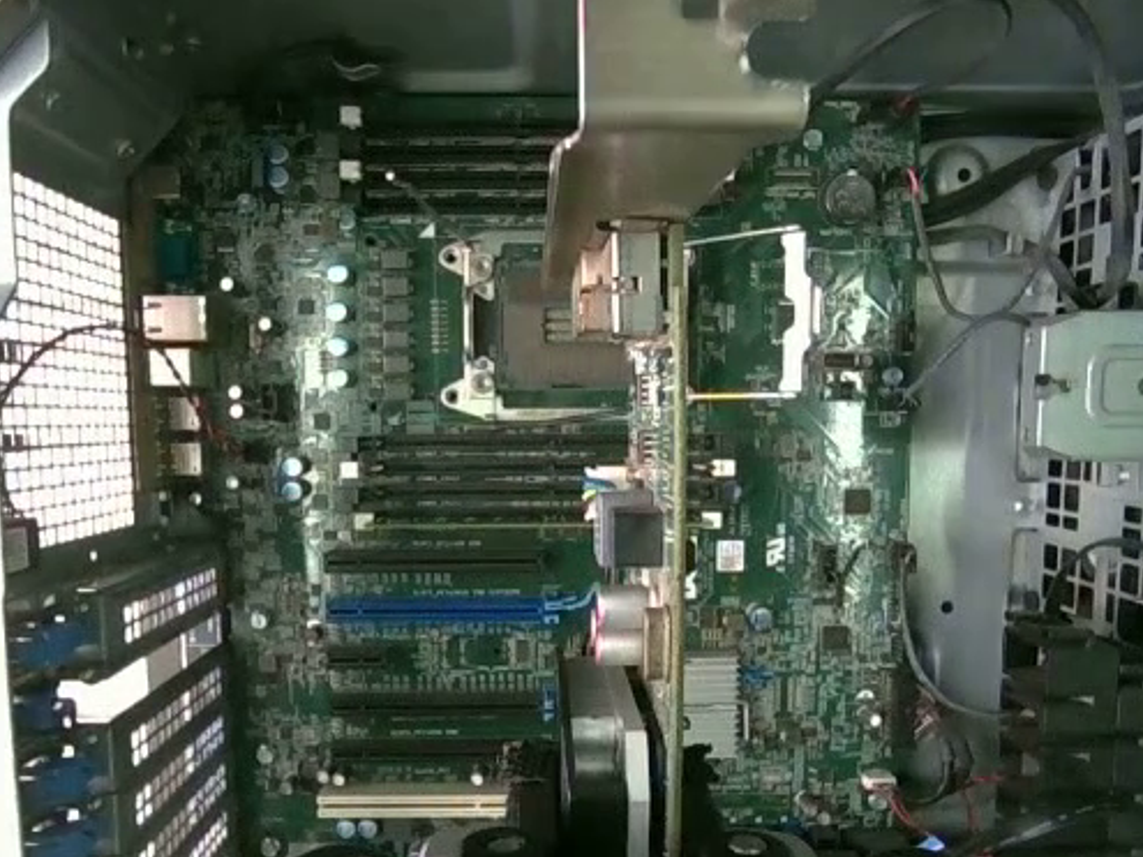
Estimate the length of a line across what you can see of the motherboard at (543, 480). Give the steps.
Real size: about 30.1 cm
Edges: (174, 480), (904, 480)
Apparent size = 904 - 174 = 730 px
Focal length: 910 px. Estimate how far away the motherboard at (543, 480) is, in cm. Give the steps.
Depth = focal length * real size / apparent size = 910 * 30.1 / 730 = 37.5 cm
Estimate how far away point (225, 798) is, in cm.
37.5
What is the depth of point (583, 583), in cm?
38.2
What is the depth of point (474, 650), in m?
0.385
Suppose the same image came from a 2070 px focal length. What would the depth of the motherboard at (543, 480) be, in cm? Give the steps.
Depth = focal length * real size / apparent size = 2070 * 30.1 / 730 = 85.4 cm
